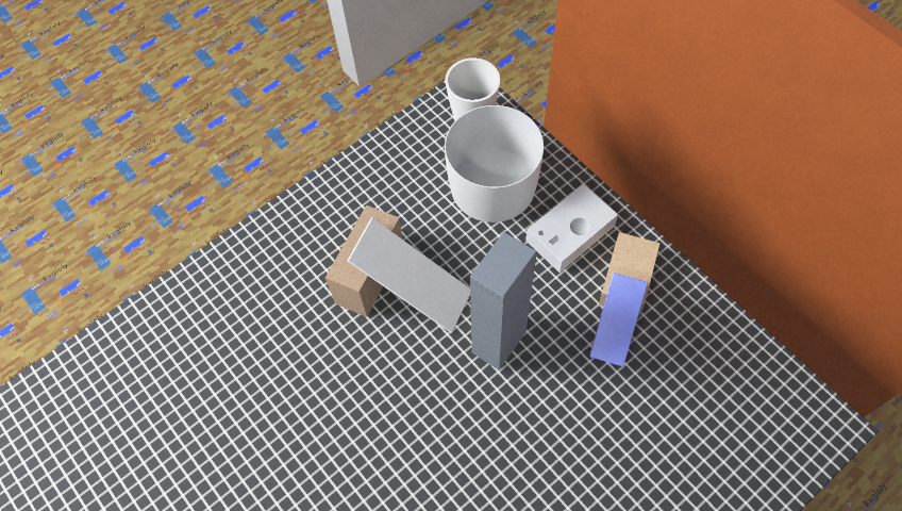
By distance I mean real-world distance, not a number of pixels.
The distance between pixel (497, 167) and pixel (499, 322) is 37.1 cm.
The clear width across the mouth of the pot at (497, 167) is 14.0 cm.
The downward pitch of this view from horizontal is 63 degrees.
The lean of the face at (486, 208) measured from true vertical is 3 degrees.
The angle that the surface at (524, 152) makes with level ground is 85 degrees.
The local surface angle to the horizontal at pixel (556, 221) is 0 degrees.
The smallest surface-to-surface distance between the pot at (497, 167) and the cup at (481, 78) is 0.9 cm.
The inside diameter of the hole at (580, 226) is 3.0 cm.
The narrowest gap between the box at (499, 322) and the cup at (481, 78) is 29.7 cm.
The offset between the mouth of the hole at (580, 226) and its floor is 1.4 cm.
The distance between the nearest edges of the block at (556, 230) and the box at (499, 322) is 10.6 cm.
